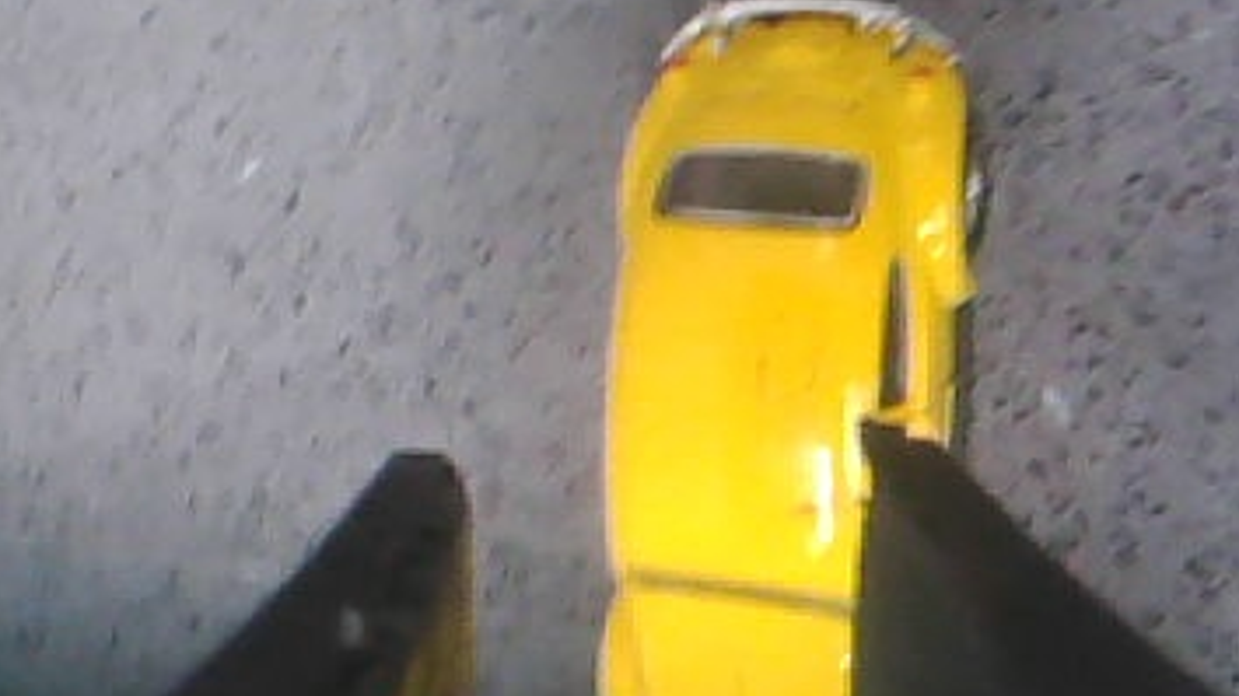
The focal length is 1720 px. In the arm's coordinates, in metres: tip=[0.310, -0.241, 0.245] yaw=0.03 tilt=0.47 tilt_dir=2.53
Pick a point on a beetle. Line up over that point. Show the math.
Beetle: pixel (768, 410)
Going straight down, the gripper lands at: (933, 389)
Offset right in the picture ≈ -0.017 m
Offset up in the picture ≈ -0.002 m
Picture right, in the arm's axes = (cos(yaw), sin(yaw)) = (cos(0.03), sin(0.03)) = (1.000, 0.030)
Picture up, in the arm's axes = (-sin(yaw), cos(yaw)) = (-0.030, 1.000)
Move = offset right * picture right + offset up * picture up = -0.017 * (1.000, 0.030) + (-0.002) * (-0.030, 1.000) = (-0.017, -0.003) m
New position = tip + move = (0.310, -0.241) + (-0.017, -0.003) = (0.293, -0.244) m
Length of the move = sqrt((-0.017)^2 + (-0.003)^2) = 0.017 m
Lined up before the move (within 0.02 m)? 0.017 < 0.02, so yes
